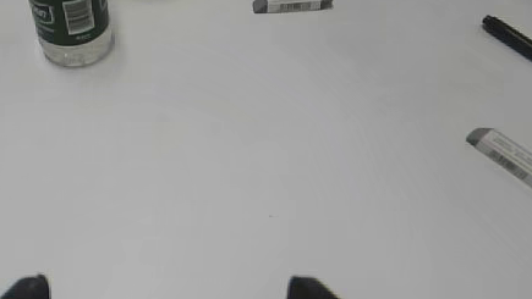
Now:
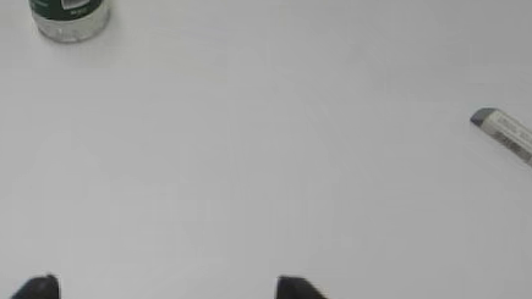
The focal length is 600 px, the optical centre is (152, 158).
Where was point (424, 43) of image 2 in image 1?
[420, 66]
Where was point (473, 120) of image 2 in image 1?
[469, 140]
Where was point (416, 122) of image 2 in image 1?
[413, 142]
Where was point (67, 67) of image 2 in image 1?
[73, 90]
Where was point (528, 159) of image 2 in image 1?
[524, 177]
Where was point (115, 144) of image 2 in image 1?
[119, 164]
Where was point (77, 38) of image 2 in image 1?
[83, 62]
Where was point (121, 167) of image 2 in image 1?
[125, 186]
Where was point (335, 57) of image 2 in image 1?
[333, 80]
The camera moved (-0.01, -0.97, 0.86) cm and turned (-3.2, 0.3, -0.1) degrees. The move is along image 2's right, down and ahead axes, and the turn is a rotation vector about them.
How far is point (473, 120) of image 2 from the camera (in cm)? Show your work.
Match in image 1: (469, 140)
Lens distortion: small
Without the rotation = (469, 140) rotated by (3.2, -0.3, 0.1) degrees = (466, 107)
Shift in y = 107 - 120 = -13 px
Pixels from centre = 107 - 158 = -51 px
Depth = (focal length * move down - pixels from centre * move ahead) / shift = (600 * (-0.97) - (-51) * 0.86) / (-13) = (-582 - (-43.86)) / (-13) = -538.14 / (-13) = 41.4 cm
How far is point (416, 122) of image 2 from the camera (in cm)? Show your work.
Match in image 1: (413, 142)
Lens distortion: small
Without the rotation = (413, 142) rotated by (3.2, -0.3, 0.1) degrees = (410, 109)
Shift in y = 109 - 122 = -13 px
Pixels from centre = 109 - 158 = -49 px
Depth = (focal length * move down - pixels from centre * move ahead) / shift = (600 * (-0.97) - (-49) * 0.86) / (-13) = (-582 - (-42.14)) / (-13) = -539.86 / (-13) = 41.5 cm
